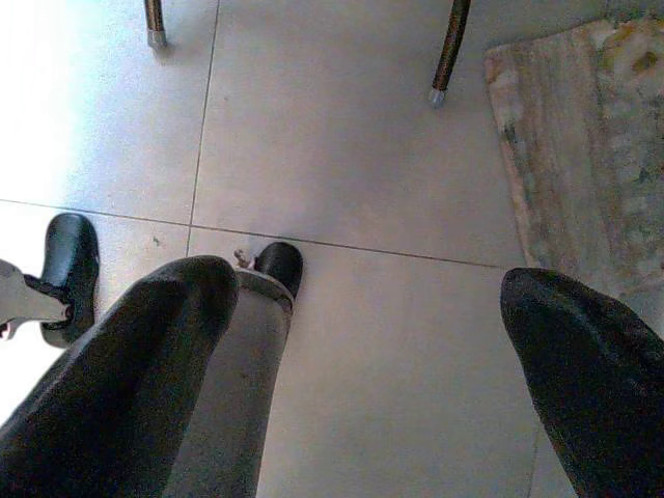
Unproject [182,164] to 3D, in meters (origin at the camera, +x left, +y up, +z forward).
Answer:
(0.214, 0.114, 0.597)

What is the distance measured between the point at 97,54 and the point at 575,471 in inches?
27.60

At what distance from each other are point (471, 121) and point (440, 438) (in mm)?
481

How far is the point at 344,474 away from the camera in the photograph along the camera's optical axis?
2.093 feet

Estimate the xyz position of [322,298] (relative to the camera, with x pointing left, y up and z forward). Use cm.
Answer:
(1.5, -7.9, 61.9)

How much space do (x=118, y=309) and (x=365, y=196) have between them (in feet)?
1.830

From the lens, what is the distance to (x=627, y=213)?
0.638 metres

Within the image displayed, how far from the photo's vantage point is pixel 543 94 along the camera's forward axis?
0.621 metres

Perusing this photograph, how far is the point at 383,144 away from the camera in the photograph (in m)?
0.610

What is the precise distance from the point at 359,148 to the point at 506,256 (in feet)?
0.907

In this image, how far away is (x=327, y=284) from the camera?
0.618 meters

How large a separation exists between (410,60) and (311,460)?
2.001 ft

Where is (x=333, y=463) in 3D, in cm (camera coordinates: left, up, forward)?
(-0.2, -33.2, 63.6)

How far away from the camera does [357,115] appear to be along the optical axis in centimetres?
60.4

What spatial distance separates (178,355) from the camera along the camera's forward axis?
0.231 feet

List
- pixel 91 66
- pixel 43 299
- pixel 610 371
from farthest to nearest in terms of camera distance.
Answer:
pixel 91 66
pixel 43 299
pixel 610 371

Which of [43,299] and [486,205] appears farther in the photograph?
[486,205]

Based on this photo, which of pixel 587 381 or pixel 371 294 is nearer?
pixel 587 381

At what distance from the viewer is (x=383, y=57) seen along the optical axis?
601 millimetres

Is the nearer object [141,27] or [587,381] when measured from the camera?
[587,381]

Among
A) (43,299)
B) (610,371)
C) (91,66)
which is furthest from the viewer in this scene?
(91,66)

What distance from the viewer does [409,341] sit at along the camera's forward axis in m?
0.630

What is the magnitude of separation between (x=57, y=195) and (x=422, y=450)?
654 mm
